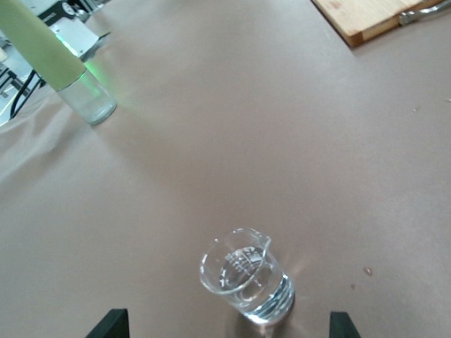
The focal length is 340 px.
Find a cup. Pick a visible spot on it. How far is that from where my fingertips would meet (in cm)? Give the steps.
Where the fingertips would meet: at (232, 318), depth ≈ 16.4 cm
Cup: at (240, 270), depth ≈ 25.7 cm
Forward = object depth − fingertip depth = 25.7 − 16.4 = 9.3 cm
Right of the fingertips ≈ 0.0 cm
Down from the fingertips ≈ -0.3 cm
Total distance = √(forward² + right² + down²) = √(9.3² + 0.0² + (-0.3)²) = 9.3 cm
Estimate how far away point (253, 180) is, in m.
0.352
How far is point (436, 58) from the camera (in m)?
0.347
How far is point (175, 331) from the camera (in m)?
0.276
